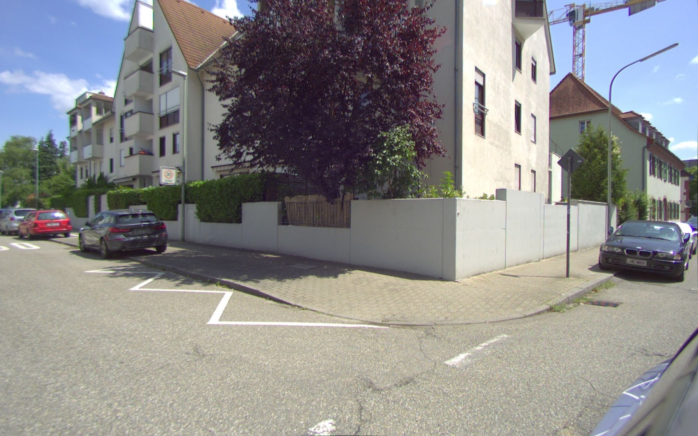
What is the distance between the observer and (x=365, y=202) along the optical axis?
919cm

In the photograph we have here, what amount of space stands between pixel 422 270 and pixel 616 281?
4638 millimetres

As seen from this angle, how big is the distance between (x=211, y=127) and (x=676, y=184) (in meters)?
43.9

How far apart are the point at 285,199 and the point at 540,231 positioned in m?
7.94

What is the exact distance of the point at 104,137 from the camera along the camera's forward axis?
34.3 m

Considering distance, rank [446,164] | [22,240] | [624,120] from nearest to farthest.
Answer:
[446,164] → [22,240] → [624,120]

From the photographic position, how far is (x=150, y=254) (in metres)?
11.6

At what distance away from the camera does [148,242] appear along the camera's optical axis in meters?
11.3

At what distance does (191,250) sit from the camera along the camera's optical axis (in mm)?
12008

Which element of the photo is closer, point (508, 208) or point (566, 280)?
point (566, 280)

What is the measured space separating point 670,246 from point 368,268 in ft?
23.8

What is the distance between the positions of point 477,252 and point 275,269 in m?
4.66

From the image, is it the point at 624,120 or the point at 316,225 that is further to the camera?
the point at 624,120

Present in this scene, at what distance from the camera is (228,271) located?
329 inches

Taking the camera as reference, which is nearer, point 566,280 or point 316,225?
point 566,280

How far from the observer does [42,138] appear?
2247 inches

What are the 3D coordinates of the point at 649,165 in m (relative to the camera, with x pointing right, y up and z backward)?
(23.00, 3.53, -27.20)

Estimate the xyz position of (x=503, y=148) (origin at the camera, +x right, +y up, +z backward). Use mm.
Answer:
(6269, 2496, -14187)

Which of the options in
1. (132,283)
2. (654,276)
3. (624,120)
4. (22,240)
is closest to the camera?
(132,283)

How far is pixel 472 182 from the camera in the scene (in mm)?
11876

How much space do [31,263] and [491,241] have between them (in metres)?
12.2

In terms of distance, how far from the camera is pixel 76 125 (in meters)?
37.4

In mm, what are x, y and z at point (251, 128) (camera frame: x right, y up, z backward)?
(-2166, 1907, -8414)
